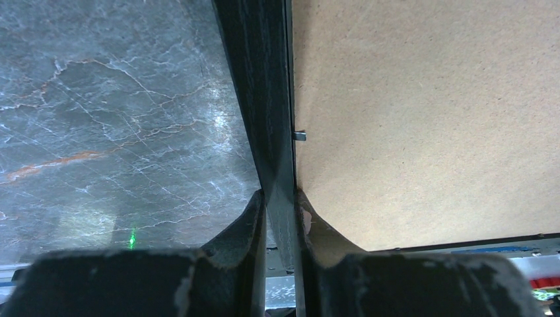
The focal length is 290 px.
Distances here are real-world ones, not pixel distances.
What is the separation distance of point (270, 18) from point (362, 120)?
2.33 inches

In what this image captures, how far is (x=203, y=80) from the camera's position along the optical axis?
9.3 centimetres

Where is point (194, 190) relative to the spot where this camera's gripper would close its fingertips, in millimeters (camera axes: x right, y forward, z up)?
(-48, 9, 1)

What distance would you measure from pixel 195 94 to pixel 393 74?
6.7 centimetres

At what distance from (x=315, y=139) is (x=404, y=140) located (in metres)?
0.040

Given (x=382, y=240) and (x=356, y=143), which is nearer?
(x=356, y=143)

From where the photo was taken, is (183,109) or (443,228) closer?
(183,109)

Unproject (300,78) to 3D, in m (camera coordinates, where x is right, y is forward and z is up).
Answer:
(0.005, 0.093, 0.026)

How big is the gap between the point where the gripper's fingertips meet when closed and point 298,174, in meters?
0.015

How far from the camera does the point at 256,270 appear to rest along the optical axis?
74 millimetres

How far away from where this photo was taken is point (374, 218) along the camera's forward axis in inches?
7.95

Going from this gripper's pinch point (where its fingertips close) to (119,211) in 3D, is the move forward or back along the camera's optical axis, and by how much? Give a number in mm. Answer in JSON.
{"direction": "forward", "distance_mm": 26}

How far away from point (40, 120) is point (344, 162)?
125 mm

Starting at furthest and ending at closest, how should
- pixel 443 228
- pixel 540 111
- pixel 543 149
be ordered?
pixel 443 228
pixel 543 149
pixel 540 111

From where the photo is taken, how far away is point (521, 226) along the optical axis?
241mm

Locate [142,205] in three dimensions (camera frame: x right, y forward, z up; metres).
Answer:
(-0.084, 0.169, -0.027)

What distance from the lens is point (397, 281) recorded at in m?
0.032

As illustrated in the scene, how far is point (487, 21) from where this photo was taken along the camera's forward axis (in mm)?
81

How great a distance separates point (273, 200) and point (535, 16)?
0.391ft

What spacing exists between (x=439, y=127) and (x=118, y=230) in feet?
0.697

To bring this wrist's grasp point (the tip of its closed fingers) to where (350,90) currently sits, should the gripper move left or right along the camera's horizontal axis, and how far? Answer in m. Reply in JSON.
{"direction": "right", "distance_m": 0.025}

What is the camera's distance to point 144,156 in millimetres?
127

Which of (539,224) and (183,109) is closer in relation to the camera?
(183,109)

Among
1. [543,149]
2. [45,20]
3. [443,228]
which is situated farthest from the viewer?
[443,228]

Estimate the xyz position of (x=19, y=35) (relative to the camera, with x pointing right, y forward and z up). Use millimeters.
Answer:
(-70, 75, 33)

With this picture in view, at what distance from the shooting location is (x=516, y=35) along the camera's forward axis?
0.282 ft

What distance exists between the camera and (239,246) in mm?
78
